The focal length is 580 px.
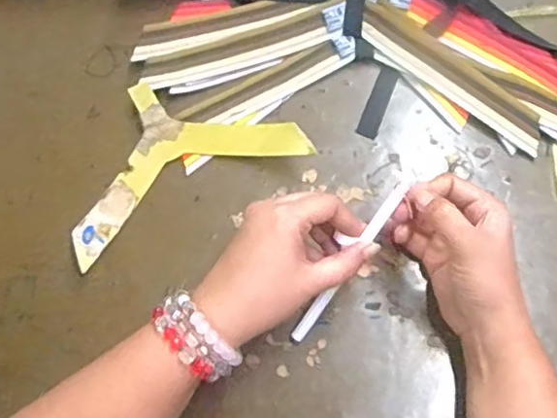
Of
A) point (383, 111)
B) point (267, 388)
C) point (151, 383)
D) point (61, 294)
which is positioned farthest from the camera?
point (383, 111)

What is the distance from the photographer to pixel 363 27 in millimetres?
504

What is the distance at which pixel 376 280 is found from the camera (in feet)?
1.400

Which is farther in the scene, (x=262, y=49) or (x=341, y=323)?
(x=262, y=49)

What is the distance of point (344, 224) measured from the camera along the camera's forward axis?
38.4cm

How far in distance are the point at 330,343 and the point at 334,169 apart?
14.1 centimetres

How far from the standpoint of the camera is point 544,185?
44.7 centimetres

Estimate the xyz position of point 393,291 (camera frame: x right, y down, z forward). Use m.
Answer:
(0.086, 0.060, 0.422)

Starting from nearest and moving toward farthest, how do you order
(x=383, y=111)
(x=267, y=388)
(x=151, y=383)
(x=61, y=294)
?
(x=151, y=383) → (x=267, y=388) → (x=61, y=294) → (x=383, y=111)

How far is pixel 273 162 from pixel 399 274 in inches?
5.41

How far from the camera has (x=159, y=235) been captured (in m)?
0.456

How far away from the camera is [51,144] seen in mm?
502

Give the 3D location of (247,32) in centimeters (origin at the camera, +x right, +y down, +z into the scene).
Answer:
(-2.6, -15.9, 51.9)

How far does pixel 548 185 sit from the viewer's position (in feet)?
1.465

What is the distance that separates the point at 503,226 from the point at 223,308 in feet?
0.614

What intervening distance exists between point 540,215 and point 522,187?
0.027 metres

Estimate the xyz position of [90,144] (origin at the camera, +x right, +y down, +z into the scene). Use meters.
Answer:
(-0.155, -0.055, 0.496)

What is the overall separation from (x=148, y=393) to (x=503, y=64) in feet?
1.256

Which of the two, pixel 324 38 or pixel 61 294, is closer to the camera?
pixel 61 294

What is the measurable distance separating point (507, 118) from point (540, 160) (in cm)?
4.5

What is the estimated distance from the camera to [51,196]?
0.476m

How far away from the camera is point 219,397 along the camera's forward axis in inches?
15.87

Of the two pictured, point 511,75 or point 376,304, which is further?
point 511,75
